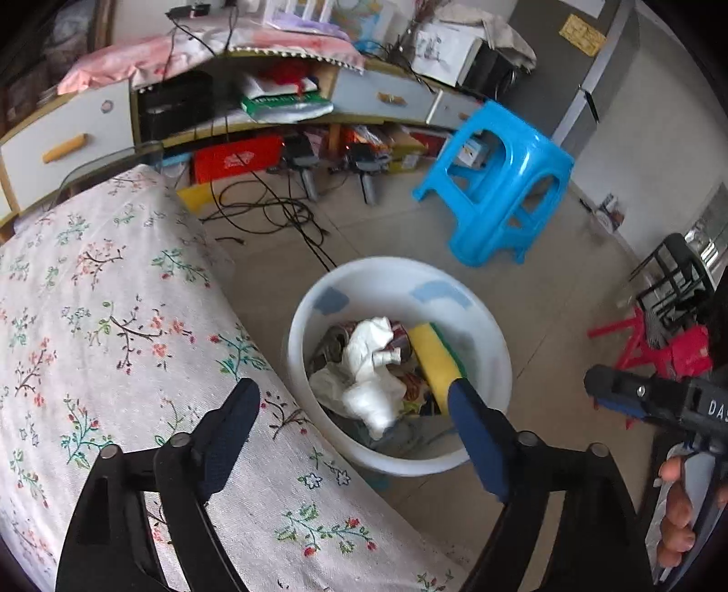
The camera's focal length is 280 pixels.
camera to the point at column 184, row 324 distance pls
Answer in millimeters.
about 160 millimetres
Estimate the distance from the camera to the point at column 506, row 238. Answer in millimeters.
about 780 millimetres
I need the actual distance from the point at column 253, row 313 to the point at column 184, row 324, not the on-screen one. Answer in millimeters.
about 370 millimetres
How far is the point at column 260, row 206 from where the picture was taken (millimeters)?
about 689 millimetres
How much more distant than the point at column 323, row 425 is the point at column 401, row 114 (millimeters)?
about 687 millimetres
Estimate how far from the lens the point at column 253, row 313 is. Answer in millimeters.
about 519 millimetres
